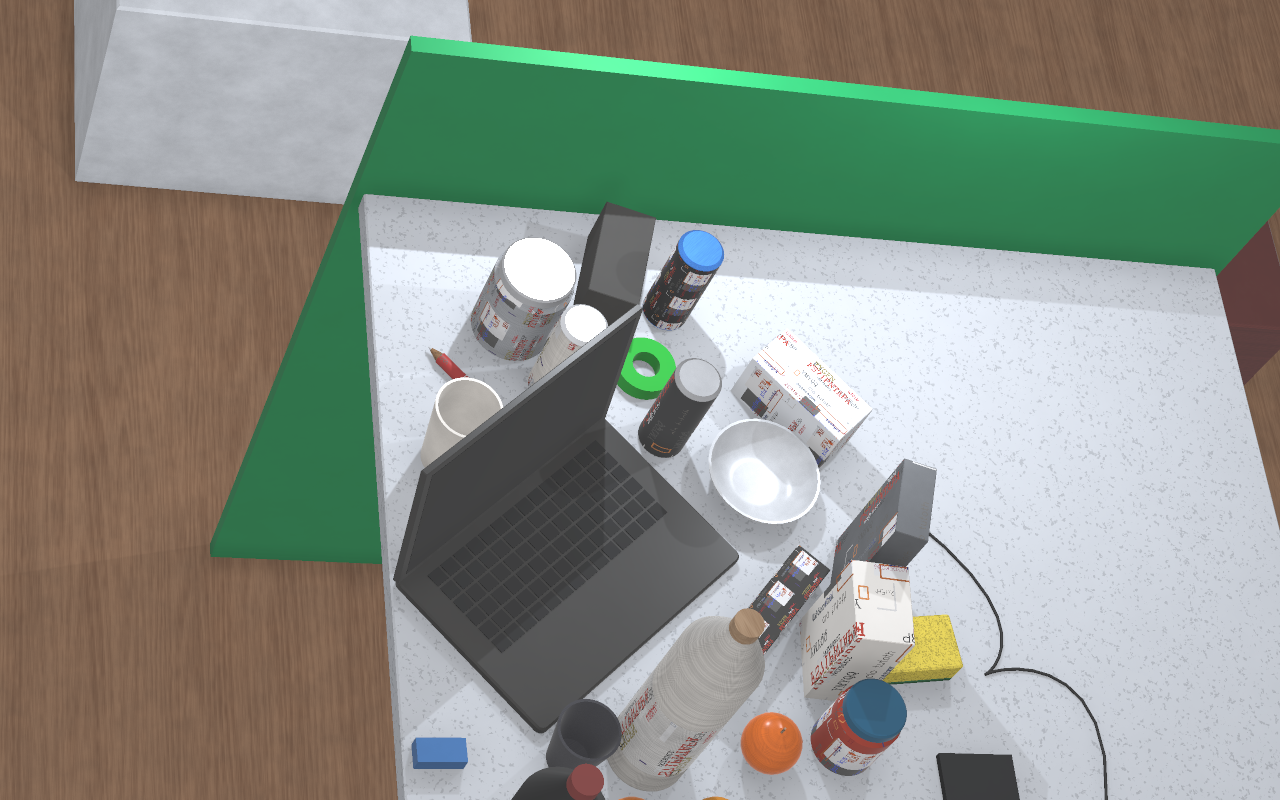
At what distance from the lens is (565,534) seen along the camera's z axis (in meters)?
2.798

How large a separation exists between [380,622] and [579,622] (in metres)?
1.020

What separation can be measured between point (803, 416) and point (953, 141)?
36.2 cm

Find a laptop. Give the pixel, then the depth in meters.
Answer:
(554, 539), 2.792 meters

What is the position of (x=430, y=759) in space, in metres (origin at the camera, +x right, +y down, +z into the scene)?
(-0.206, 0.354, 2.615)

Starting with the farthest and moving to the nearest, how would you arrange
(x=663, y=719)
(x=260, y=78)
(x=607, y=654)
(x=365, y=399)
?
(x=260, y=78), (x=365, y=399), (x=607, y=654), (x=663, y=719)

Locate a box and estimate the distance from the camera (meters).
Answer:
[856, 629], 2.688 meters

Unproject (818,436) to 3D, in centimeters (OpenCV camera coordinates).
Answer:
(19.6, 4.0, 291.4)

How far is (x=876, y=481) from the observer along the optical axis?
9.758ft

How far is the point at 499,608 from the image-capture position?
8.959ft

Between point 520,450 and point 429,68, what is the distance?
0.410 meters

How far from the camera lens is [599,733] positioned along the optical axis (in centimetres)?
266.4

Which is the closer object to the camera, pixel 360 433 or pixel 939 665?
pixel 939 665

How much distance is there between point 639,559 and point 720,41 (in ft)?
5.995

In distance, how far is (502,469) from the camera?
2724 millimetres

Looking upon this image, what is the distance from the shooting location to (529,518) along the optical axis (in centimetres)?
279.4

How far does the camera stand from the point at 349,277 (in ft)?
10.167

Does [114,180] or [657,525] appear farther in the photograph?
[114,180]

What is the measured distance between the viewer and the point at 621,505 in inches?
111.77
